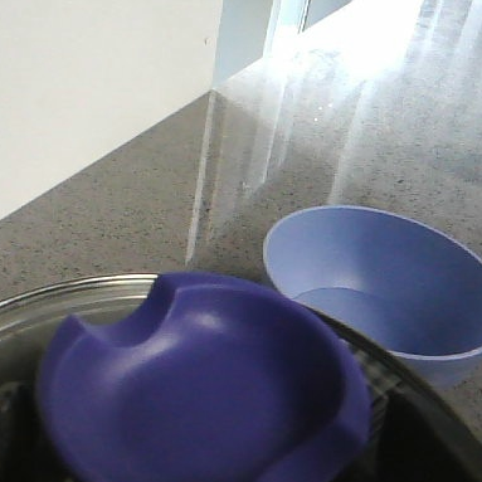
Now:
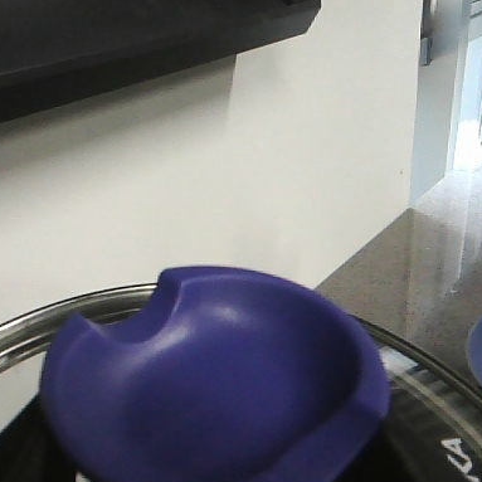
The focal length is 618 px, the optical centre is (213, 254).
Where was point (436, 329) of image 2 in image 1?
[222, 229]
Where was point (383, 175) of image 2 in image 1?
[182, 38]
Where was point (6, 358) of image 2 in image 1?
moved
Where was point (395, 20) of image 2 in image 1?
out of view
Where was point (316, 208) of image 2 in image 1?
[87, 60]
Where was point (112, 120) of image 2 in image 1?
out of view
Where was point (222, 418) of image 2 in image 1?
moved
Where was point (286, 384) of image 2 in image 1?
moved
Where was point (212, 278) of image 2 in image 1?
moved
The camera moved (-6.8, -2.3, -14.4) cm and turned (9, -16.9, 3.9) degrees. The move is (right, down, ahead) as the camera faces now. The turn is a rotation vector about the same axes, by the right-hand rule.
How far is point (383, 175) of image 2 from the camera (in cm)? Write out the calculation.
Match in image 1: (182, 38)
Lens distortion: small
Corrected for the turn = (182, 38) rotated by (-9, 16.9, -3.9) degrees = (354, 135)
Parallax in y = 135 - 175 = -40 px
Pixels from centre = 135 - 254 = -119 px
Depth = (focal length · move down - pixels from centre · move ahead) / parallax = (618 · (-2.3) - (-119) · (-14.4)) / (-40) = (-1421.4 - 1713.6) / (-40) = -3135 / (-40) = 78.4 cm
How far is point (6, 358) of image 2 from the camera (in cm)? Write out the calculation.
Match in image 1: it moved, so can't triangulate
Depth by eye ≈ 19.2 cm
